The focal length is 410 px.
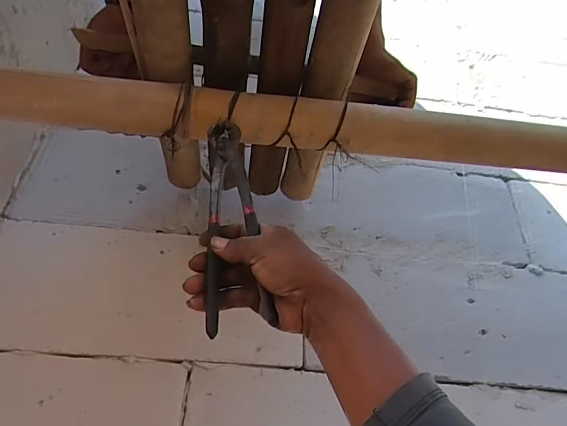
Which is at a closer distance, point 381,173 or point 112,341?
point 112,341

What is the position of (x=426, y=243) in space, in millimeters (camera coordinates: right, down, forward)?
(264, 56, 763)

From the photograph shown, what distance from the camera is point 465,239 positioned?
0.755m

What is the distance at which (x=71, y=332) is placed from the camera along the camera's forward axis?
58.8 cm

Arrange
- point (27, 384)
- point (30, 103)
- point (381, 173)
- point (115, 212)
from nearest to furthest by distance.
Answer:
point (30, 103) → point (27, 384) → point (115, 212) → point (381, 173)

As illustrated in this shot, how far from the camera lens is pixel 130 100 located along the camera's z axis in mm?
460

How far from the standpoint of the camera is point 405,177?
806 mm

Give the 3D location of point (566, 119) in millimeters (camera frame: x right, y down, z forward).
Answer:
(690, -229, 1008)

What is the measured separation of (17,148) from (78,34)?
32.2cm

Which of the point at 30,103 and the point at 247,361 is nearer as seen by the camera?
the point at 30,103

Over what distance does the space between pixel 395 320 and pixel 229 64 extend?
1.543ft

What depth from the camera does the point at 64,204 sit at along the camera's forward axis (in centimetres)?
70.1

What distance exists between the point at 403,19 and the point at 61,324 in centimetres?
111.9

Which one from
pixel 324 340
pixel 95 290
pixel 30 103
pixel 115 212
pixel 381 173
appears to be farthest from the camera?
pixel 381 173

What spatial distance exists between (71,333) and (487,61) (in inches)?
44.86

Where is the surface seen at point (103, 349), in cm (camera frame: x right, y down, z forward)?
(-25.2, 19.1, 57.9)

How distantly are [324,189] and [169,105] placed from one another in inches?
14.44

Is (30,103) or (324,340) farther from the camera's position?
(30,103)

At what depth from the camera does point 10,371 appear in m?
0.550

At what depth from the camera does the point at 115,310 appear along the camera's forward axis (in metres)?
0.612

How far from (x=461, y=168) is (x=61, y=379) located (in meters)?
0.791

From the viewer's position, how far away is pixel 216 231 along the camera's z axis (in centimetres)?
41.1

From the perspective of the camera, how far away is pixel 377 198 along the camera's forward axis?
775mm
